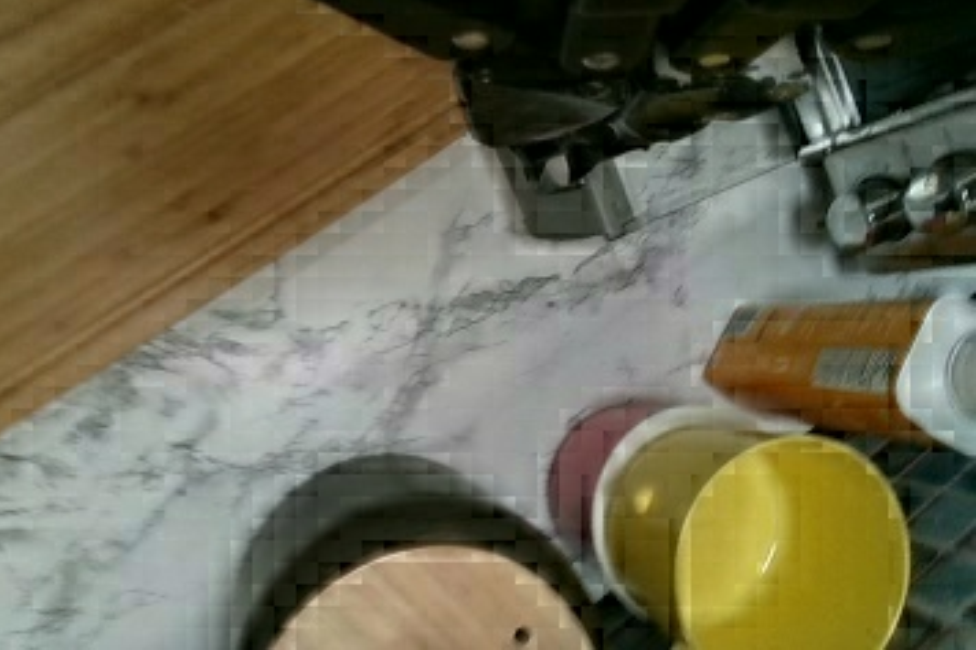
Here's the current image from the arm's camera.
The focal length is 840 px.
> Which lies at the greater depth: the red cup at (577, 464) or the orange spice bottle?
That would be the red cup.
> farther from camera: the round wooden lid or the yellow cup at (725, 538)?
The yellow cup, by depth.
